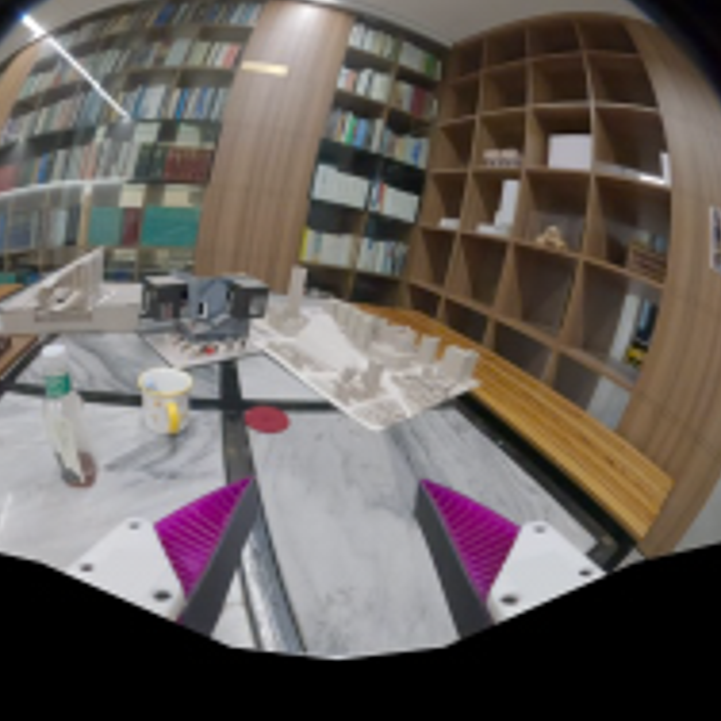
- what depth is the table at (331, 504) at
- approx. 0.470 metres
